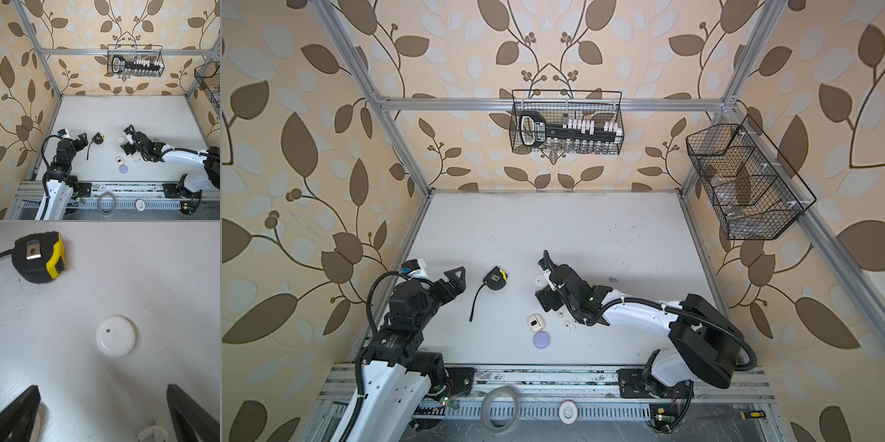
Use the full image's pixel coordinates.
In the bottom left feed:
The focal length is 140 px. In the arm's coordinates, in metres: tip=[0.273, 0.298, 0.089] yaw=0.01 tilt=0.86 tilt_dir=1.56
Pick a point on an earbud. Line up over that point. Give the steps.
Earbud: at (151, 431)
Where the gripper would land: (99, 385)
Error right in the image ≈ 0.058 m
Error up in the image ≈ -0.043 m
Image right, in the arm's axes = (cos(yaw), sin(yaw)) = (cos(0.01), sin(0.01)) = (1.000, 0.010)
Image up, in the arm's axes = (-sin(yaw), cos(yaw)) = (-0.010, 1.000)
Move = error right × image right + error up × image up = 0.058 × (1.000, 0.010) + (-0.043) × (-0.010, 1.000) = (0.058, -0.042) m
New position = tip + move = (0.273, 0.298) + (0.058, -0.042) = (0.331, 0.256) m
Length of the move = √(0.058² + (-0.042)²) = 0.072 m
Lined up before moving (within 0.02 m)? 0.072 ≥ 0.02, so no
